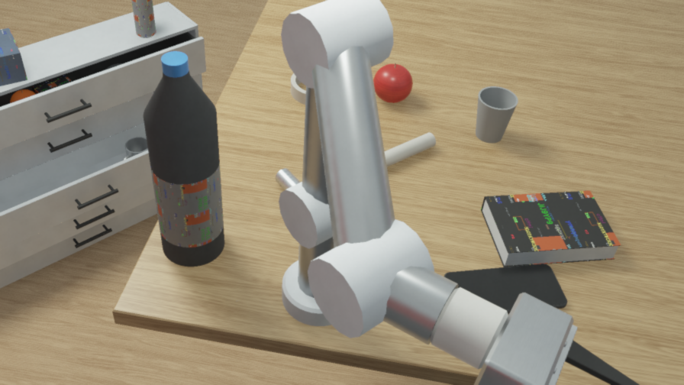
the phone @ (511, 284) depth: 103.4 centimeters.
the spot at pixel (161, 184) depth (from camera): 93.5 centimeters.
closer to viewer the cup @ (492, 117) vs the spot at pixel (521, 299): The spot at pixel (521, 299).
distant one of the bottle @ (185, 166), the book @ (548, 228): The book.
